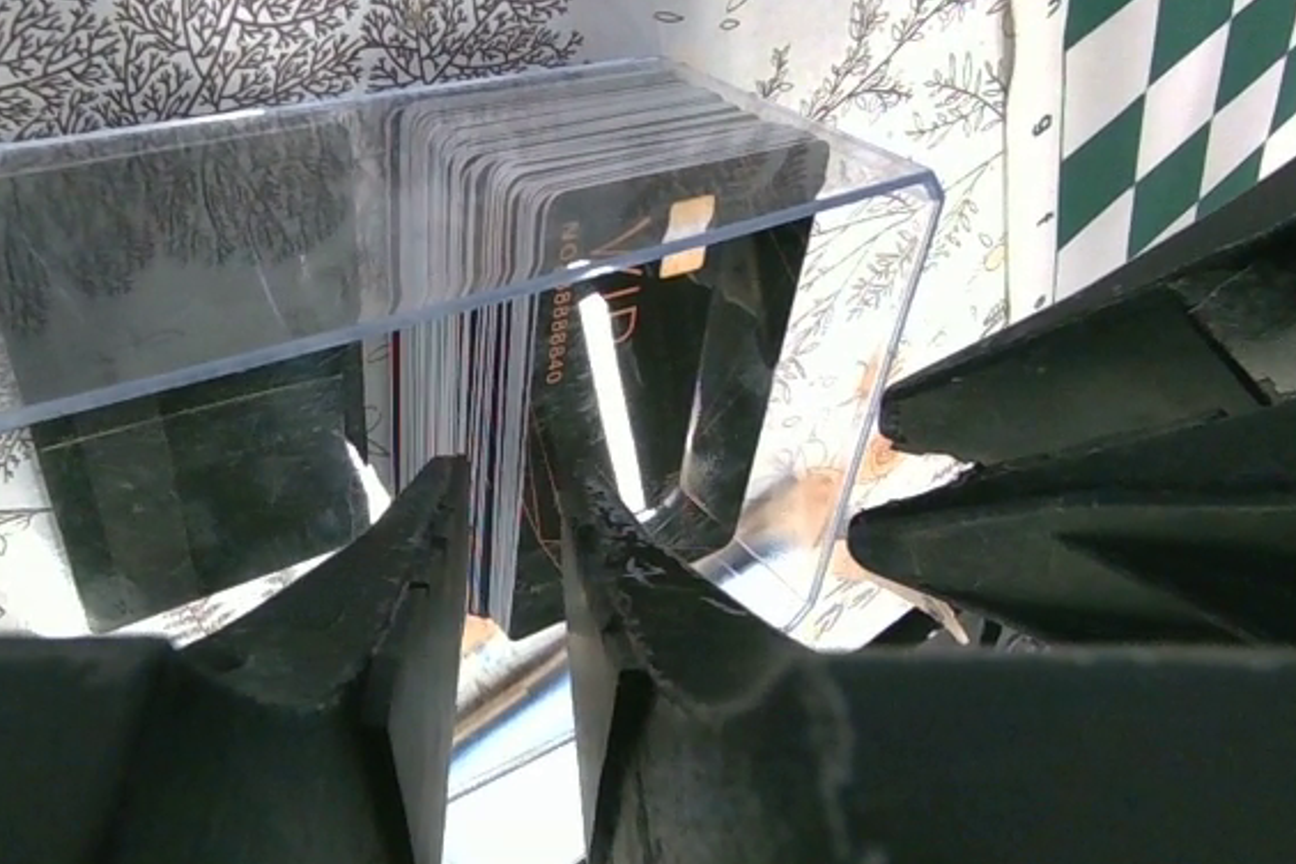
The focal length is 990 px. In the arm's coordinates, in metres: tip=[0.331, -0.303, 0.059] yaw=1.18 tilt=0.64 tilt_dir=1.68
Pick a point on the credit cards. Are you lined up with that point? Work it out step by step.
Credit cards: at (628, 251)
Where the gripper would land if lowered straight down: (480, 445)
Gap right in the picture ≈ 0.014 m
Gap up in the picture ≈ 0.037 m
Picture right, in the arm's axes = (cos(yaw), sin(yaw)) = (cos(1.18), sin(1.18)) = (0.381, 0.925)
Picture up, in the arm's axes = (-sin(yaw), cos(yaw)) = (-0.925, 0.381)
Move = gap right · picture right + gap up · picture up = 0.014 · (0.381, 0.925) + 0.037 · (-0.925, 0.381) = (-0.029, 0.027) m
Target = tip + move = (0.331, -0.303) + (-0.029, 0.027) = (0.302, -0.276) m
Distance to move = √((-0.029)² + 0.027²) = 0.040 m
Lined up (within 0.02 m)? 0.040 ≥ 0.02, so no
